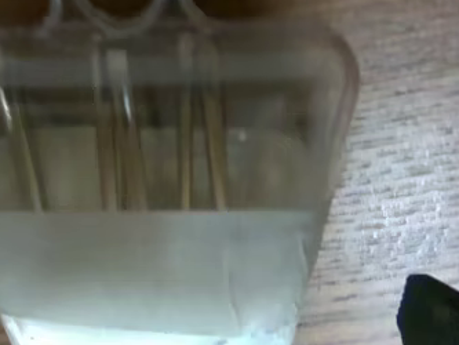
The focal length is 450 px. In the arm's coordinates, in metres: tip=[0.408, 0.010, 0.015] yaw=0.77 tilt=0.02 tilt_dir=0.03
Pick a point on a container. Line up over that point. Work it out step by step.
Container: at (116, 217)
Where the gripper would land: (179, 295)
Offset right in the picture ≈ -0.010 m
Offset up in the picture ≈ 0.029 m
Picture right, in the arm's axes = (cos(yaw), sin(yaw)) = (cos(0.77), sin(0.77)) = (0.718, 0.696)
Picture up, in the arm's axes = (-sin(yaw), cos(yaw)) = (-0.696, 0.718)
Move = offset right * picture right + offset up * picture up = -0.010 * (0.718, 0.696) + 0.029 * (-0.696, 0.718) = (-0.027, 0.014) m
New position = tip + move = (0.408, 0.010) + (-0.027, 0.014) = (0.381, 0.024) m
Distance to move = sqrt((-0.027)^2 + 0.014^2) = 0.030 m
Lined up before the move (within 0.02 m)? 0.030 >= 0.02, so no
